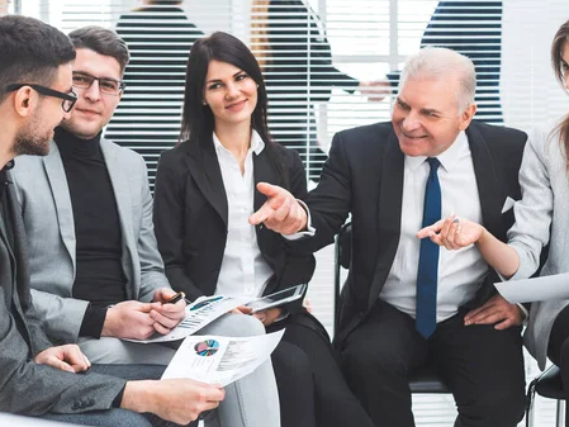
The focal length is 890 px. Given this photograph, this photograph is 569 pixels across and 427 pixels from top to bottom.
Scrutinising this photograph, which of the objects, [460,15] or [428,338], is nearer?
[428,338]

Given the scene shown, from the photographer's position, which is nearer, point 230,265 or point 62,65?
point 62,65

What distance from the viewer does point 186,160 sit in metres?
2.65

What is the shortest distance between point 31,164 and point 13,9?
1.21m

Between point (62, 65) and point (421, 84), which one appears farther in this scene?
point (421, 84)

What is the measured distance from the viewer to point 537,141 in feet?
8.45

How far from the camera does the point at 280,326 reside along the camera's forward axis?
99.5 inches

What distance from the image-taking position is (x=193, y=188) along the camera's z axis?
2.61 m

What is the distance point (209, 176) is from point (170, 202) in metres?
0.14

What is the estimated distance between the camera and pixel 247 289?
2591 mm

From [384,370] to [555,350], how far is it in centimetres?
48

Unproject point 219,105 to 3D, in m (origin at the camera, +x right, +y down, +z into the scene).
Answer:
(-0.19, -0.32, 2.67)

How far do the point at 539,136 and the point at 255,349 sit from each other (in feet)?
3.66

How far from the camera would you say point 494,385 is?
238 cm

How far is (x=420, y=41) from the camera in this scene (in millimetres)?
3445

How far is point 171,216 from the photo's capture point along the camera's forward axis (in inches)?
102

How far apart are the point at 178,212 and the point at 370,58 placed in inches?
47.1

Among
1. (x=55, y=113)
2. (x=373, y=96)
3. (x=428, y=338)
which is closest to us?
(x=55, y=113)

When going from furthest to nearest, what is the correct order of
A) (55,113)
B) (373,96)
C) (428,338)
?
(373,96) → (428,338) → (55,113)

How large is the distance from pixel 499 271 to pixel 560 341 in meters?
0.25

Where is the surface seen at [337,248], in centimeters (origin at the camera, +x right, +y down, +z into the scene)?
(16, 11, 273)

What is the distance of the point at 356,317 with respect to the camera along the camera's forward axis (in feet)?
8.49

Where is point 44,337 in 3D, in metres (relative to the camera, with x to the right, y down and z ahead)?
(-0.56, 0.29, 2.07)
